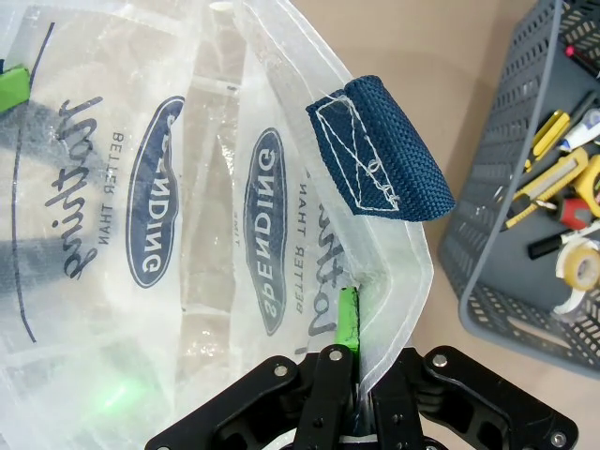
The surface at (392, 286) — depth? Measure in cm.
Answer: 12.3 cm.
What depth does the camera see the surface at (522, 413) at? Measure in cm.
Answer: 6.5 cm.
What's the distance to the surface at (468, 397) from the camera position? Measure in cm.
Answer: 8.0 cm.
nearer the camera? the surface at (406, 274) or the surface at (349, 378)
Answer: The surface at (349, 378).
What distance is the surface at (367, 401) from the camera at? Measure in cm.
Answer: 8.9 cm.
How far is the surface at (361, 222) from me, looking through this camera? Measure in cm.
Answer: 13.0 cm.
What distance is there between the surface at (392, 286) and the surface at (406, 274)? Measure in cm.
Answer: 0.8 cm.
